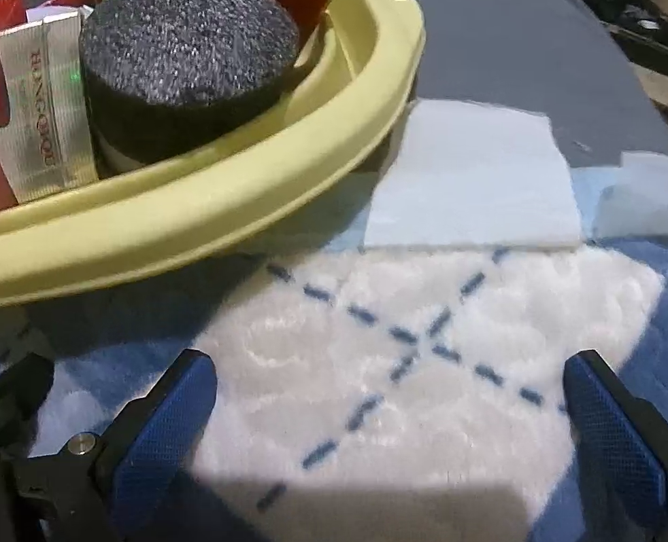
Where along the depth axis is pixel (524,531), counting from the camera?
About 8 centimeters from the camera.
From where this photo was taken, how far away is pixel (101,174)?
Depth: 13 centimeters.
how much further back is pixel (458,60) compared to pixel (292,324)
Around 8 centimeters, I think.
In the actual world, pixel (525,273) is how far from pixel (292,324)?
Estimated: 7 centimeters.
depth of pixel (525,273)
Looks like 12 centimeters.
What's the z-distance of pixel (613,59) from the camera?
I'd estimate 20 centimeters.
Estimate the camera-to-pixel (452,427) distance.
Around 10 centimeters.
